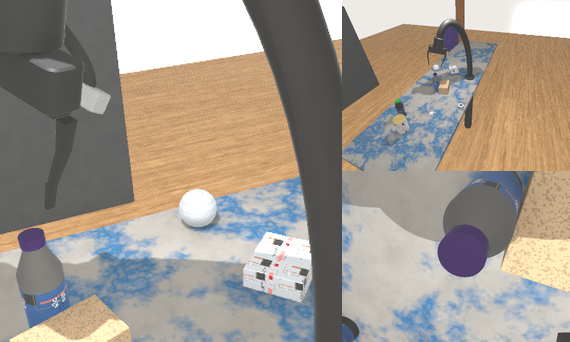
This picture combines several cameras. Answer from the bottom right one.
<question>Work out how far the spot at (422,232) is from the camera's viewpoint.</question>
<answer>0.349 m</answer>
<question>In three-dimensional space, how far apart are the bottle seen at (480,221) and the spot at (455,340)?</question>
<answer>0.295 m</answer>
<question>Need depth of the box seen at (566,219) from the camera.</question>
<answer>0.232 m</answer>
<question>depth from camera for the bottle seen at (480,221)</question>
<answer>0.172 m</answer>
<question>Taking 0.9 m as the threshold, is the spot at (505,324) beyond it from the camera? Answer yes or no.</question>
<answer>No</answer>
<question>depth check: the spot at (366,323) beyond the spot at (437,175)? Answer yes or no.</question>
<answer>Yes</answer>
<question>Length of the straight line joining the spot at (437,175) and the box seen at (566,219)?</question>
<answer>0.154 m</answer>
